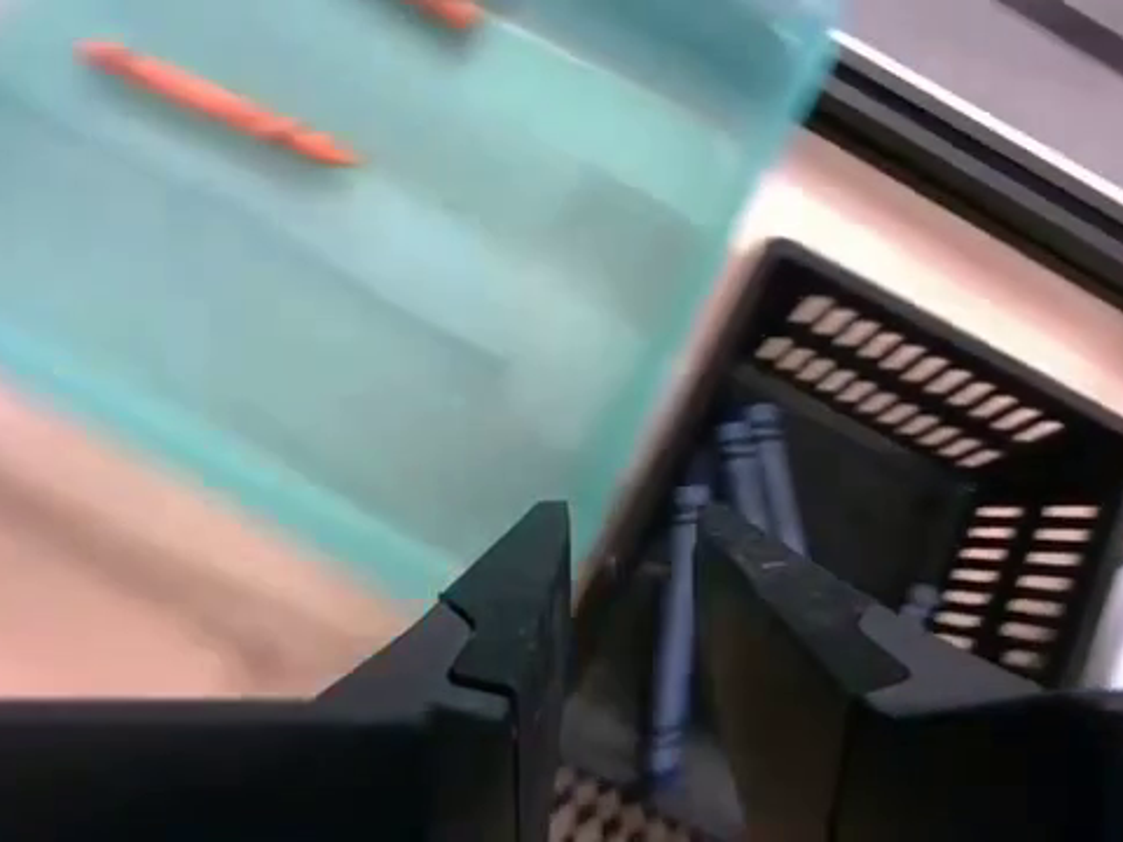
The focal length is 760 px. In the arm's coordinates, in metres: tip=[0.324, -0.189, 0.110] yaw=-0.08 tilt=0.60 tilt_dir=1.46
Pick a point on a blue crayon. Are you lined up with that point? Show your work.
Blue crayon: pixel (665, 642)
Spot straight below the gripper: (614, 564)
Error right in the picture: about 0.018 m
Error up in the picture: about -0.020 m
Picture right, in the arm's axes = (cos(yaw), sin(yaw)) = (cos(-0.08), sin(-0.08)) = (0.997, -0.080)
Picture up, in the arm's axes = (-sin(yaw), cos(yaw)) = (0.080, 0.997)
Move = error right * picture right + error up * picture up = 0.018 * (0.997, -0.080) + (-0.020) * (0.080, 0.997) = (0.016, -0.021) m
Goal = tip + move = (0.324, -0.189) + (0.016, -0.021) = (0.340, -0.210) m
Length of the move = sqrt(0.016^2 + (-0.021)^2) = 0.026 m
Lined up (within 0.02 m)? 0.026 >= 0.02, so no
